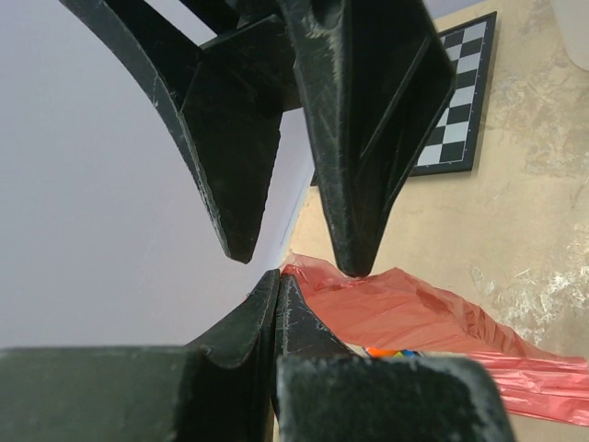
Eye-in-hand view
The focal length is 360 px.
Can you tell how far point (479,282) is from the camera?
1) 0.868 meters
2) 0.460 meters
3) 1.640 meters
4) 3.096 meters
Answer: 2
Tell me: point (40,207) or point (153,152), which is nearer the camera?
1) point (153,152)
2) point (40,207)
Answer: 2
Of point (454,264) and point (221,160), which sits deeper in the scene?
1) point (454,264)
2) point (221,160)
Answer: 1
Say whether point (501,276) is located less than 0.2 meters from the camera that shot this.
1) No
2) Yes
Answer: 1
